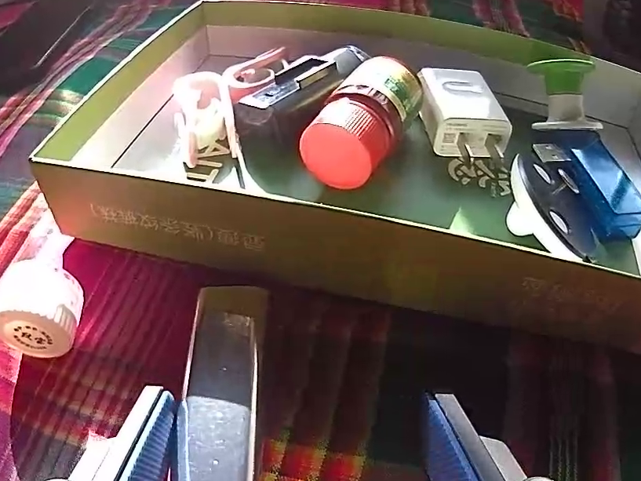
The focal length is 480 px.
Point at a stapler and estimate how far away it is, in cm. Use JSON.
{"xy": [217, 423], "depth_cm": 11.0}
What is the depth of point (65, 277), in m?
0.131
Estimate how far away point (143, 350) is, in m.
0.137
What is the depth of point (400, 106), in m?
0.165
